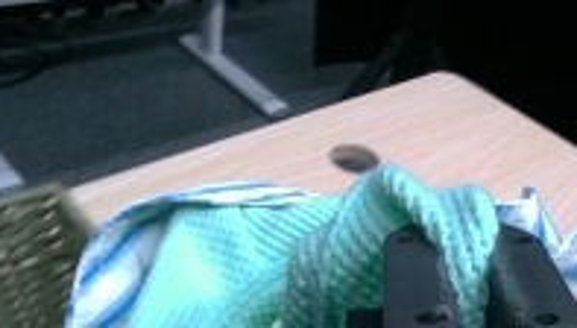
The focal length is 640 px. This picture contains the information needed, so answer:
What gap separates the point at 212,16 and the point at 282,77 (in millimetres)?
278

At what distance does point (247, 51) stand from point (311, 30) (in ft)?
1.05

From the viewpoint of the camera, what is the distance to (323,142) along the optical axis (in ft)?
2.10

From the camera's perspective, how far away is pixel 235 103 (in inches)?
77.06

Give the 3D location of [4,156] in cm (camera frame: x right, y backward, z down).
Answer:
(-65.8, -165.0, -1.0)

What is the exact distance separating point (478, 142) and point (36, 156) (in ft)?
4.16

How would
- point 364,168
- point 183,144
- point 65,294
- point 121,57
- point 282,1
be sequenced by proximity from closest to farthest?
point 65,294
point 364,168
point 183,144
point 121,57
point 282,1

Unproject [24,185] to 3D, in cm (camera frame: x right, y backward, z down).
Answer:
(-57.2, -153.0, 5.5)

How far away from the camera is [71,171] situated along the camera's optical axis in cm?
162.8

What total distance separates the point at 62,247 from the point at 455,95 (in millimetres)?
515

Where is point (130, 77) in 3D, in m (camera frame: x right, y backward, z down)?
(-0.447, -2.002, -0.245)

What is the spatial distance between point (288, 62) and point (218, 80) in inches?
11.24

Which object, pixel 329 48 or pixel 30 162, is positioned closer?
pixel 30 162

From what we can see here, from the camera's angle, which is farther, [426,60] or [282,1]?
[282,1]

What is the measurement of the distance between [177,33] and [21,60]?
1.599 feet

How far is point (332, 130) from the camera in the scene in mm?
660

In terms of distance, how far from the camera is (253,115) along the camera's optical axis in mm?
1922

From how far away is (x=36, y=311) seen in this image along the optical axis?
393 millimetres

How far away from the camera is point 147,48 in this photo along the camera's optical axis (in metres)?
2.17

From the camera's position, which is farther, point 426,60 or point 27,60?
point 27,60

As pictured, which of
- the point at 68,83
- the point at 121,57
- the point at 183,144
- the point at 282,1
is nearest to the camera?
the point at 183,144

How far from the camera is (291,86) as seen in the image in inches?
82.44

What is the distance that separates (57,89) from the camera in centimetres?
190.8
